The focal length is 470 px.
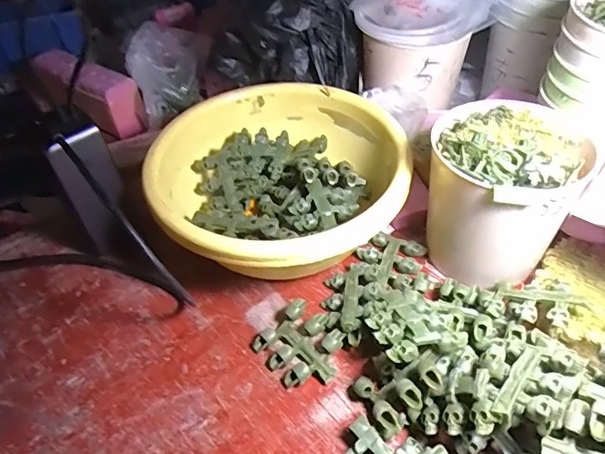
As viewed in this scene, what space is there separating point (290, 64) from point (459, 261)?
28.1cm

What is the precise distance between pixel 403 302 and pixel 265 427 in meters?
0.134

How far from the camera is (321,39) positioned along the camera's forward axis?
50.7 centimetres

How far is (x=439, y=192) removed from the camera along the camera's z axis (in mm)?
374

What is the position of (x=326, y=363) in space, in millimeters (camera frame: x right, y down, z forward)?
(18, 103, 355)

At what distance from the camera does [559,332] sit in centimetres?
34.3

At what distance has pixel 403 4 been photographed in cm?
46.8

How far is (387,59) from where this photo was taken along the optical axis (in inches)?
19.15

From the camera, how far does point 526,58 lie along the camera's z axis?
0.485 m

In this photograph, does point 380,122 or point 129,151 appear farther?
point 129,151

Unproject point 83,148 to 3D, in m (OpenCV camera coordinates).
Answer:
(-0.174, -0.063, 0.373)

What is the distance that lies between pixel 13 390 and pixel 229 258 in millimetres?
195

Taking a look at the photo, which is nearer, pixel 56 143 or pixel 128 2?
pixel 56 143

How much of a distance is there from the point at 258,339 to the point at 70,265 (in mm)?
198

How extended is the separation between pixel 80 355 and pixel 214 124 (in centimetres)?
24.5

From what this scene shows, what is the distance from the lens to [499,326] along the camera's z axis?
1.123ft

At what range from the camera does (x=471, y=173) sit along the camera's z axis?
0.328 metres

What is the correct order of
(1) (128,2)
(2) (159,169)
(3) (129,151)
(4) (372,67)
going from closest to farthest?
(2) (159,169) < (4) (372,67) < (3) (129,151) < (1) (128,2)

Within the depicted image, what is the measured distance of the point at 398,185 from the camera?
14.87 inches

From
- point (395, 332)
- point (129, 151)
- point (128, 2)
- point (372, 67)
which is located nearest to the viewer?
point (395, 332)

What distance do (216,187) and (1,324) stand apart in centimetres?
21.5

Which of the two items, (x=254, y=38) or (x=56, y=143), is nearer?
(x=56, y=143)

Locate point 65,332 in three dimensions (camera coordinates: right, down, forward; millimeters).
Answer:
(-197, 87, 390)
